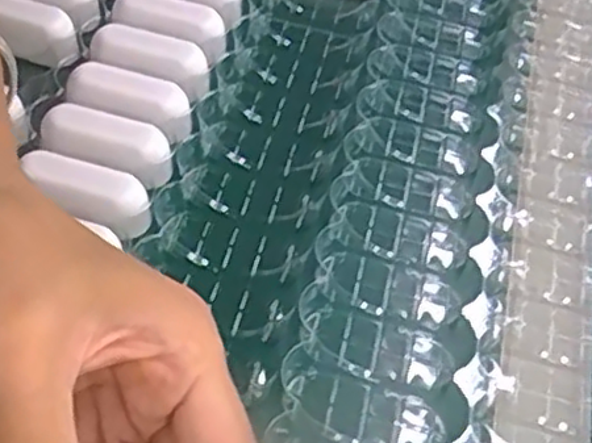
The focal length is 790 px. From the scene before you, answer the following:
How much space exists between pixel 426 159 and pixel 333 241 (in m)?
0.08

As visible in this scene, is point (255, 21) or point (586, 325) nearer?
point (586, 325)

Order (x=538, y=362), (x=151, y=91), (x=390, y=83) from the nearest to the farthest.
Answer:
(x=538, y=362), (x=151, y=91), (x=390, y=83)

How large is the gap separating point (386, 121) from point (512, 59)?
0.09 m

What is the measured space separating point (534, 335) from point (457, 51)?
189mm

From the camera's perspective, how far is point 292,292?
36.1 centimetres

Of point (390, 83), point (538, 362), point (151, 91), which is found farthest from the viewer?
point (390, 83)

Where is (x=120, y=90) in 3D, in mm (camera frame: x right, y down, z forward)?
(-88, -66, 390)

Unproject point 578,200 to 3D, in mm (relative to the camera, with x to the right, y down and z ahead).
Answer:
(144, -11, 410)

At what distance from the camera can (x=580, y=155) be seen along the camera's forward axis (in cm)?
42.8

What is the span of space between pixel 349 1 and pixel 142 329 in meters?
0.33

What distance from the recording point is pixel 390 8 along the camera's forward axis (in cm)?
46.1

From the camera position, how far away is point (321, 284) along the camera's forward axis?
363mm

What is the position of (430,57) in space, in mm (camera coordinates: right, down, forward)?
(79, -97, 465)

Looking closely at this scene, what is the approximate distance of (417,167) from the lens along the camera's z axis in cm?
41.4

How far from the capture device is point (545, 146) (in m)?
0.43

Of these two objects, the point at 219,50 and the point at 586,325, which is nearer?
the point at 586,325

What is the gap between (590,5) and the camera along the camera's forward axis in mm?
518

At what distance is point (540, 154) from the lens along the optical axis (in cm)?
42.9

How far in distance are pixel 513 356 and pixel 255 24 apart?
23.2 centimetres

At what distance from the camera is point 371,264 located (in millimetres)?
377

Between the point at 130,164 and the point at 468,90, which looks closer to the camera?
the point at 130,164

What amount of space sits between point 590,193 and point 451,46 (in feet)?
0.40
